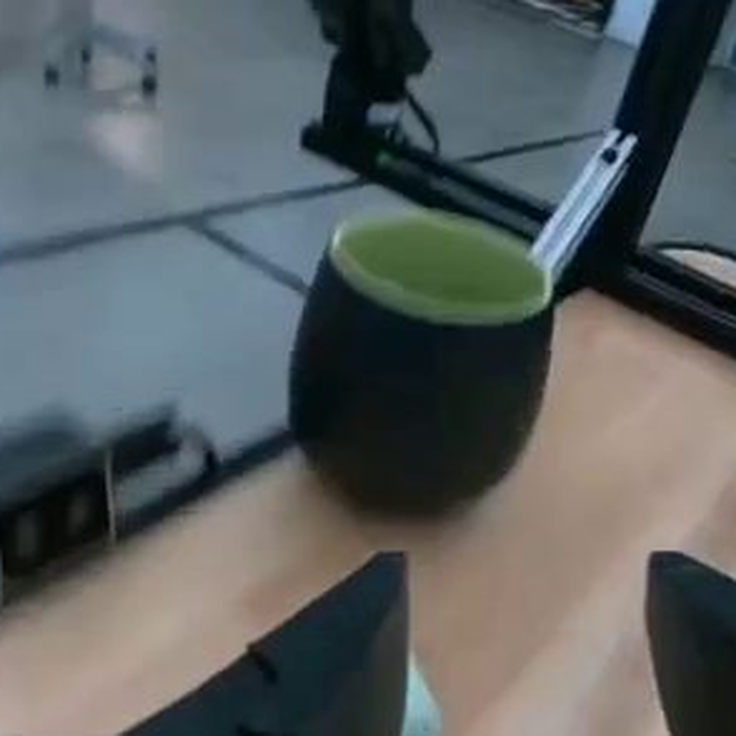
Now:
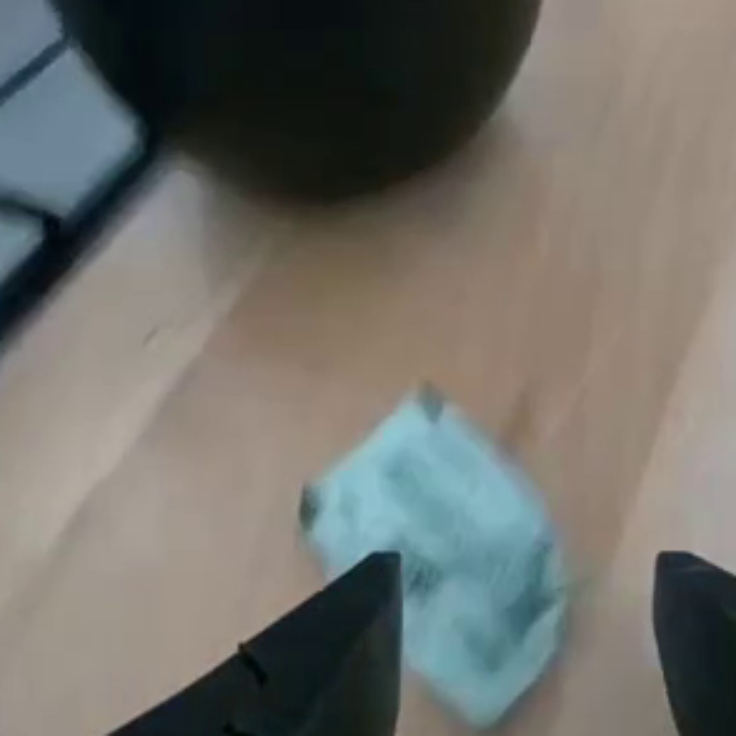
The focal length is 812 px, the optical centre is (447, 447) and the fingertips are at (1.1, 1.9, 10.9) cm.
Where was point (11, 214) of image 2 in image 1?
[197, 448]
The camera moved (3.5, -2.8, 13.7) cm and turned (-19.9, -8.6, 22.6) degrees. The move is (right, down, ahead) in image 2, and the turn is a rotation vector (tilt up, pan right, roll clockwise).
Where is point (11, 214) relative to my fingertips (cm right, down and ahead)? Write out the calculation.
Same point in image 1: (197, 448)
Lens distortion: small
With the camera's turn undone = (197, 448) rotated by (19.9, 8.6, -22.6) degrees = (280, 243)
Parallax in x = 280 - 11 = 269 px
Pixels from centre = 280 - 447 = -167 px
Depth = (focal length · move right - pixels from centre · move ahead) / parallax = (812 · 3.5 - (-167) · 13.7) / 269 = (2842 - (-2287.9)) / 269 = 5129.9 / 269 = 19.1 cm
Right of the camera ≈ -10.4 cm
Down from the camera ≈ -5.6 cm
Offset = (right, down, depth) - fingertips = (-10.4, -5.6, 19.1) - (1.1, 1.9, 10.9) = (-11.5, -7.5, 8.2) cm
Is that point where the fingertips would close? no
